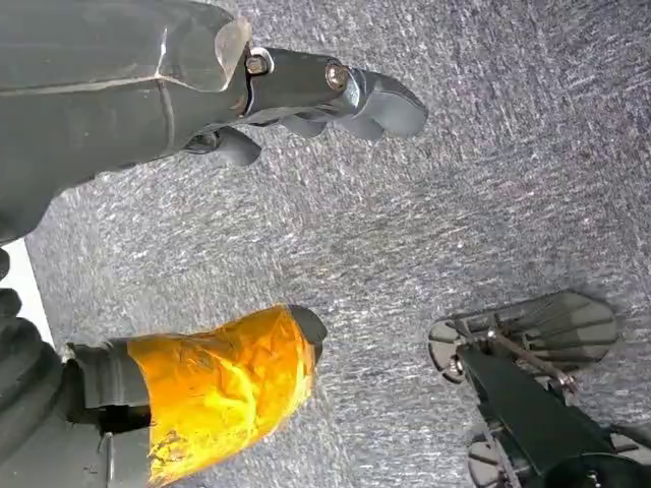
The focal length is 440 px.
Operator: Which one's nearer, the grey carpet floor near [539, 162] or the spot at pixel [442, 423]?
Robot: The grey carpet floor near [539, 162].
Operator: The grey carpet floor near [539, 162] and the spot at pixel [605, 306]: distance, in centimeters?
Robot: About 17.5 centimeters.
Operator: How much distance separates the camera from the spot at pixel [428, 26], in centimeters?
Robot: That's 54.9 centimeters.
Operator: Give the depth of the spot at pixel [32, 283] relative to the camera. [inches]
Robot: The depth is 45.8 inches.
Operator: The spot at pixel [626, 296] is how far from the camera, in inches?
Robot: Close to 19.4 inches.
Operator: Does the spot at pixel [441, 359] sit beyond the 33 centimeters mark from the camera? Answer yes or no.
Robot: Yes.
